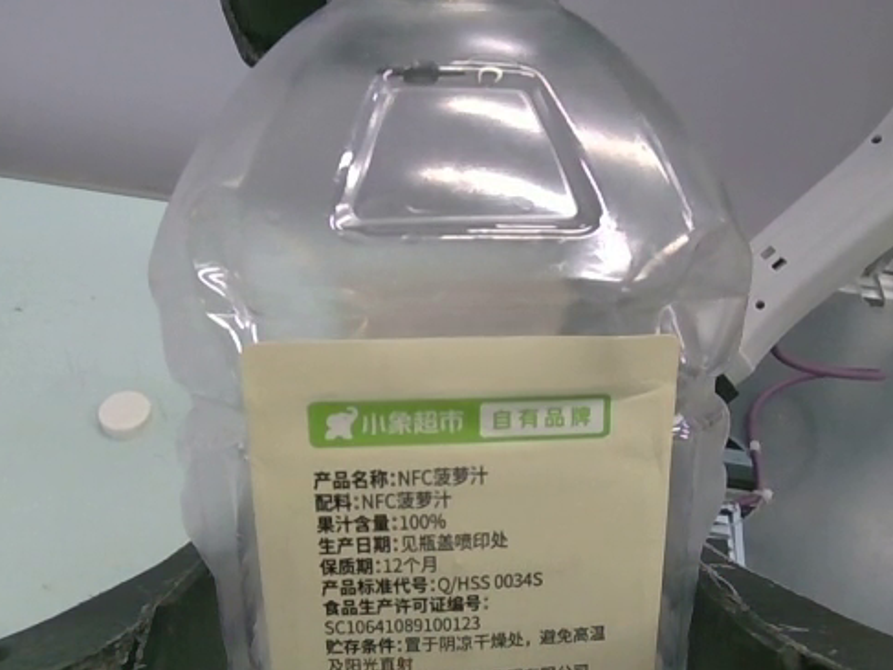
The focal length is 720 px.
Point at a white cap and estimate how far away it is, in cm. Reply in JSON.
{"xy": [123, 413], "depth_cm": 55.7}
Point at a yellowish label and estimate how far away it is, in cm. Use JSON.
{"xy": [457, 601], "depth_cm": 9.4}
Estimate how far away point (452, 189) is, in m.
0.09
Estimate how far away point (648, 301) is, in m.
0.09
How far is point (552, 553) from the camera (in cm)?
9.4
